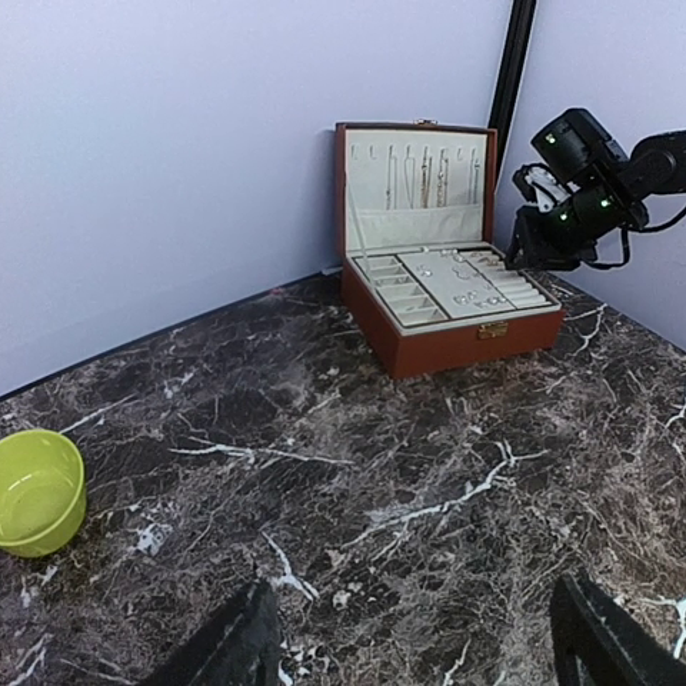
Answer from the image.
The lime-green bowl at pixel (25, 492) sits 40.5 centimetres from the gripper's fingertips.
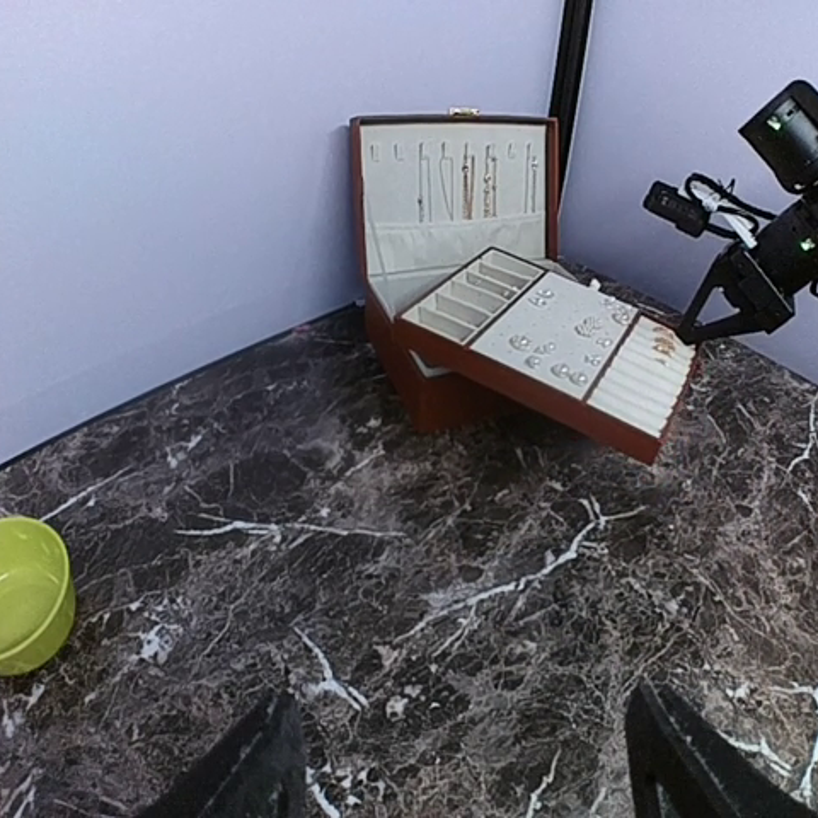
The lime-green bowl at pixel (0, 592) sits 39.3 centimetres from the gripper's fingertips.
